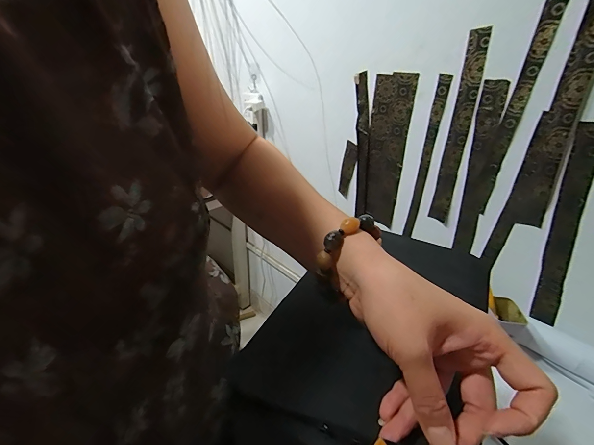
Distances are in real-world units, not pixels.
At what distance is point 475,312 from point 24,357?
246 mm

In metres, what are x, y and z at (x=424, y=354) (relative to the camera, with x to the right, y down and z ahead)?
(0.076, 0.079, 0.190)

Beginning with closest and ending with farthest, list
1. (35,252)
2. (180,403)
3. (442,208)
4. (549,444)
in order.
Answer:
(35,252)
(180,403)
(549,444)
(442,208)

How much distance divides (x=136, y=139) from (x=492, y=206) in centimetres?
73.8

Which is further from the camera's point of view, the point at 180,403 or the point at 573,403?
the point at 573,403

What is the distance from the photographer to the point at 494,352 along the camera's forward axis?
0.635 feet

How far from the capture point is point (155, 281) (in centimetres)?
21.3

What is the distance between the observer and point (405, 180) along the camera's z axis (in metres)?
0.845

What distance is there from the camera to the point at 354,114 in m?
0.891

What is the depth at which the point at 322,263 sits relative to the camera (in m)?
0.254

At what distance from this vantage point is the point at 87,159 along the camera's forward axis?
0.542ft

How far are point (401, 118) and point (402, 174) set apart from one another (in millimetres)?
142

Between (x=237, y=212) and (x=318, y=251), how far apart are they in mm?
142

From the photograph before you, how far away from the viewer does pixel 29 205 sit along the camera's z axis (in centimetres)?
15.0

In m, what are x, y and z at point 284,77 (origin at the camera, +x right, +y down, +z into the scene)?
(-0.038, -0.461, 1.013)

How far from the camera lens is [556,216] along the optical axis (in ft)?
2.050

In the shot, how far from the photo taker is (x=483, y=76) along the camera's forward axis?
25.40 inches

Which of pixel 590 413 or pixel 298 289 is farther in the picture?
pixel 590 413

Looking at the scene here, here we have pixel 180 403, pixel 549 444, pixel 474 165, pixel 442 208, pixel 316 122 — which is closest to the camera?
pixel 180 403

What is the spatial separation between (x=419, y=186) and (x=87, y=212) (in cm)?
78.2

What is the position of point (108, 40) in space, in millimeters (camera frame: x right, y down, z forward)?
(-98, -94, 166)

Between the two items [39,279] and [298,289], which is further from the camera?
[298,289]

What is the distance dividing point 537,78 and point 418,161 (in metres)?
0.280
